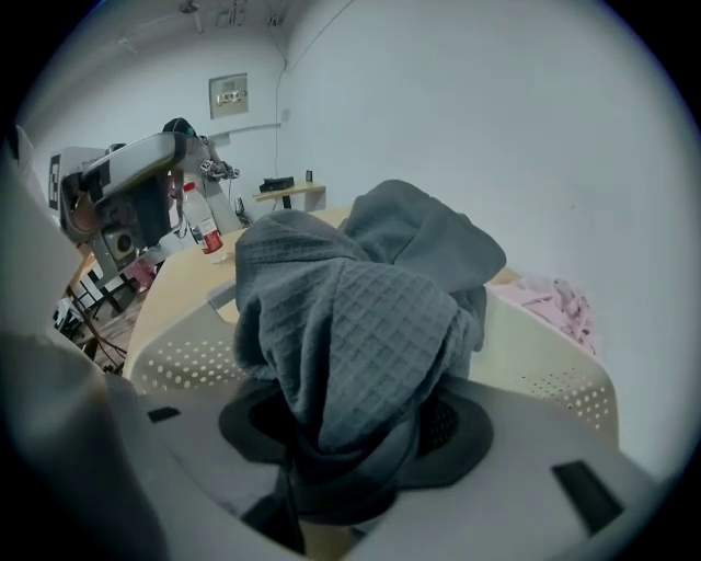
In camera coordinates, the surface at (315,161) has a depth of 1382 millimetres.
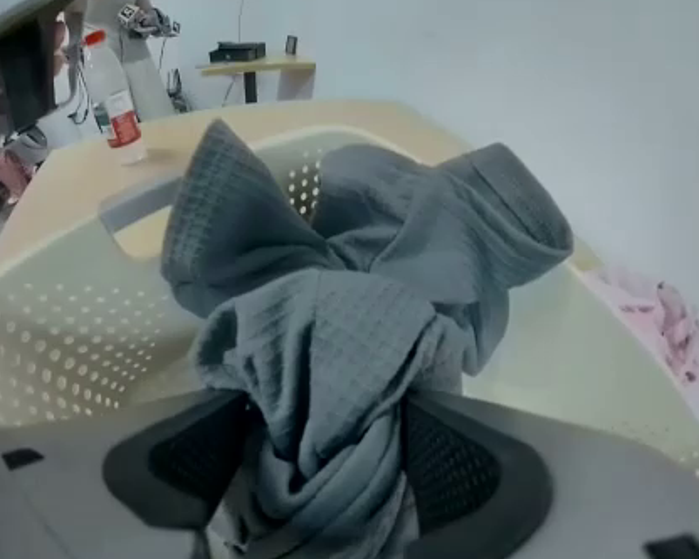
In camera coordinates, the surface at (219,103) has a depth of 1919 millimetres.
